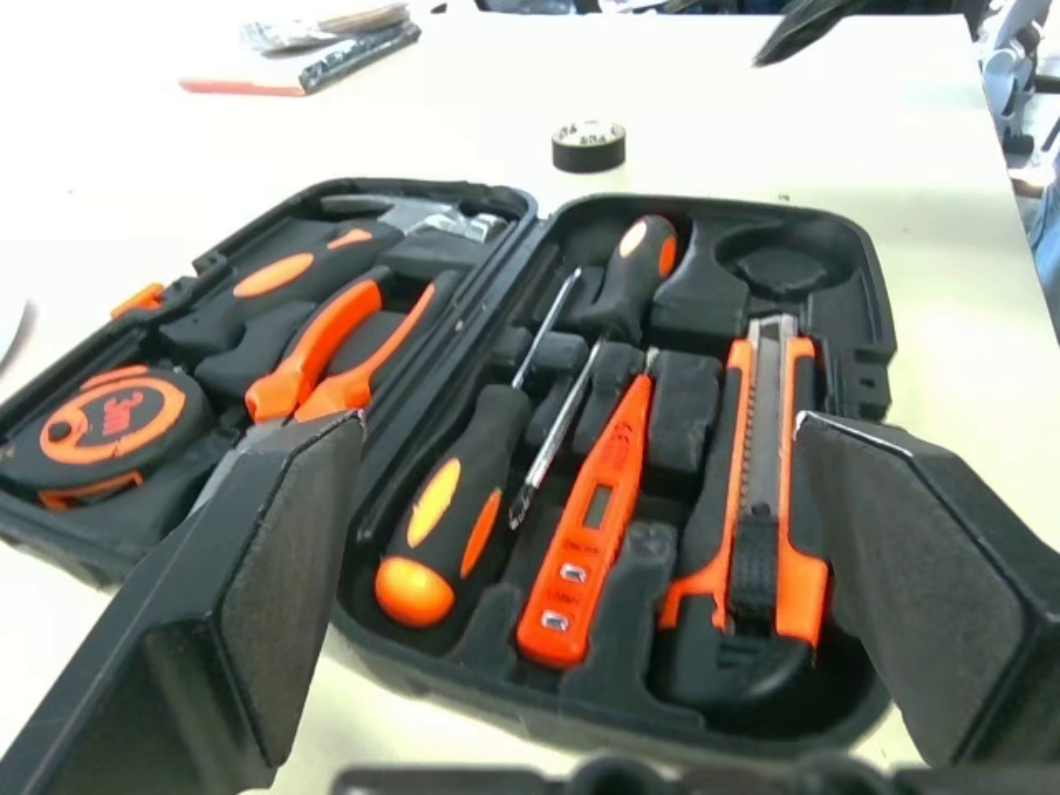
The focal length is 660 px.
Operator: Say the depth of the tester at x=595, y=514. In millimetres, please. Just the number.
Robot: 184
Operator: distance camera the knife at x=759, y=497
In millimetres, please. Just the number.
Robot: 184
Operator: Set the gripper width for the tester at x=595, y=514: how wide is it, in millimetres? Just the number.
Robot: 18
